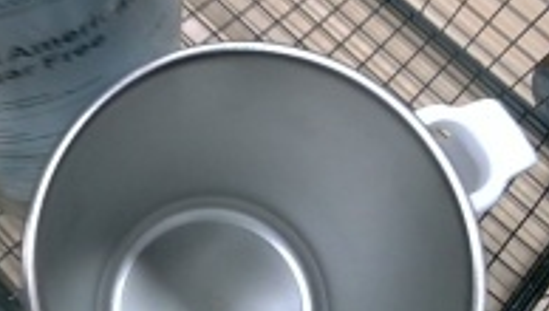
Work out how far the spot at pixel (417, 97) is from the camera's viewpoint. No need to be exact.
27 cm
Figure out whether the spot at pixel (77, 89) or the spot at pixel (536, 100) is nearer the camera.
The spot at pixel (77, 89)
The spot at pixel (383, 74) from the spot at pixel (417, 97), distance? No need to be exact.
2 cm
